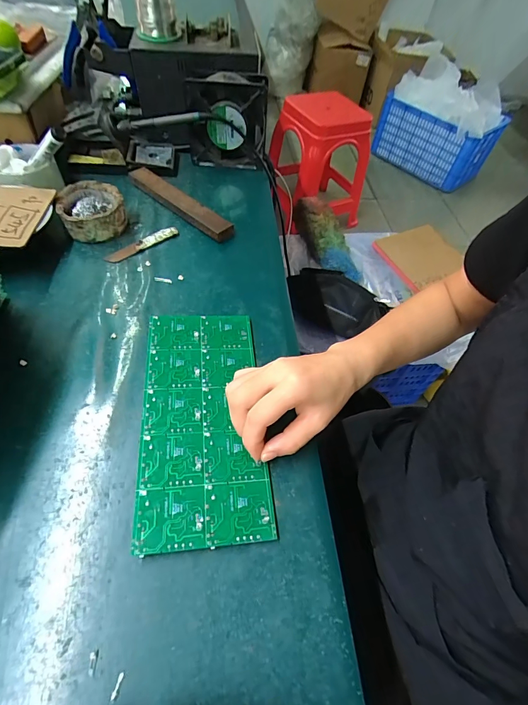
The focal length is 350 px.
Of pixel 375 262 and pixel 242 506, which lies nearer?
pixel 242 506

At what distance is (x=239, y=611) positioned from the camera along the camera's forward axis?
0.810 feet

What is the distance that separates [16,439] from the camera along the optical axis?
0.307 metres

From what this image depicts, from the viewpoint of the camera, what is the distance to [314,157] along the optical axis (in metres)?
1.506

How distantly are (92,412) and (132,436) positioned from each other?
4.7cm

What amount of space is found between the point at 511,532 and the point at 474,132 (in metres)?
2.279

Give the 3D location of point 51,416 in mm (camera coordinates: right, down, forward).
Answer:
(-194, 58, 322)

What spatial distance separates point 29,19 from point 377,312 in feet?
2.761

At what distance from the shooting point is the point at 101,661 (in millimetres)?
226

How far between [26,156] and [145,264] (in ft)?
0.918

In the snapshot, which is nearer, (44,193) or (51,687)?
(51,687)

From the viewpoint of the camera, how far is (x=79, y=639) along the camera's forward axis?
23.3cm

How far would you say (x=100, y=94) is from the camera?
2.434ft

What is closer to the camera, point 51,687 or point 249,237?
point 51,687

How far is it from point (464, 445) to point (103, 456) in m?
0.311

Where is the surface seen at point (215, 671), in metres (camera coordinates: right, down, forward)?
(-0.031, 0.207, 0.228)

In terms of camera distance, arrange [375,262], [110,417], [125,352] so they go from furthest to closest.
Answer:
1. [375,262]
2. [125,352]
3. [110,417]

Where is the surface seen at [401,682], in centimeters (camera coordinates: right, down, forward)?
(14.0, 33.5, 35.8)

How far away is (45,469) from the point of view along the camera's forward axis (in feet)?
0.962

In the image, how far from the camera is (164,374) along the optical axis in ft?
1.117

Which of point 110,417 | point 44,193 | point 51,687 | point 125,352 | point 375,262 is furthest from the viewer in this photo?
point 375,262

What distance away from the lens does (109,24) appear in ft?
1.848

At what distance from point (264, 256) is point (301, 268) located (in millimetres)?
525
